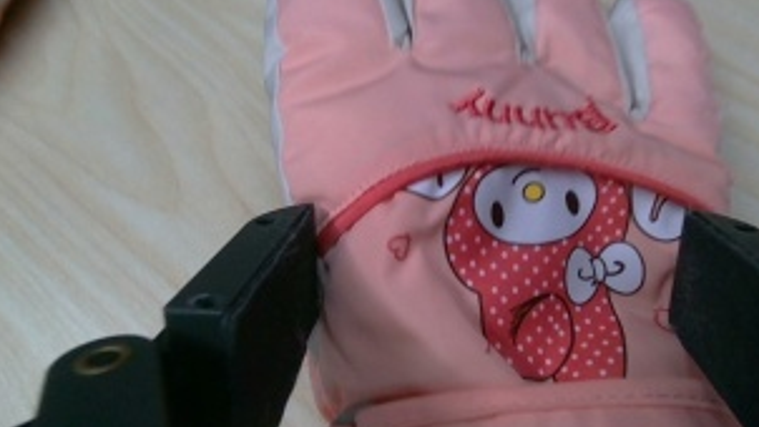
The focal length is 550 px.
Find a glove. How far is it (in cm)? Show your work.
Location: (496, 116)
Edge pixels: (319, 245), (725, 190)
Apparent span = √((725 - 319)² + (245 - 190)²) = 410 px
Actual span ≈ 7.3 cm
Distance from the camera = focal length · actual span / apparent span = 550 · 7.3 / 410 = 9.8 cm
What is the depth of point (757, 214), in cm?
13.9
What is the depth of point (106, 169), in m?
0.163
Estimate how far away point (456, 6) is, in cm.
11.6
